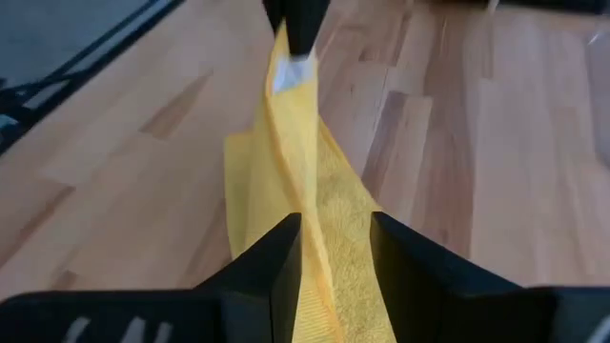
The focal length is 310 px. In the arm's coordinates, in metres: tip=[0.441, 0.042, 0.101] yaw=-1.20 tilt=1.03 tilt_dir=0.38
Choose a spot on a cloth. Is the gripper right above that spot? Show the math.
Cloth: pixel (339, 301)
Where the gripper would land: (329, 308)
Error right in the image ≈ 0.006 m
Error up in the image ≈ 0.005 m
Image right, in the arm's axes = (cos(yaw), sin(yaw)) = (cos(-1.20), sin(-1.20)) = (0.362, -0.932)
Image up, in the arm's axes = (-sin(yaw), cos(yaw)) = (0.932, 0.362)
Move = error right × image right + error up × image up = 0.006 × (0.362, -0.932) + 0.005 × (0.932, 0.362) = (0.007, -0.004) m
Target = tip + move = (0.441, 0.042) + (0.007, -0.004) = (0.448, 0.038) m
Length of the move = √(0.007² + (-0.004)²) = 0.008 m
Lined up (within 0.02 m)? 0.008 < 0.02, so yes
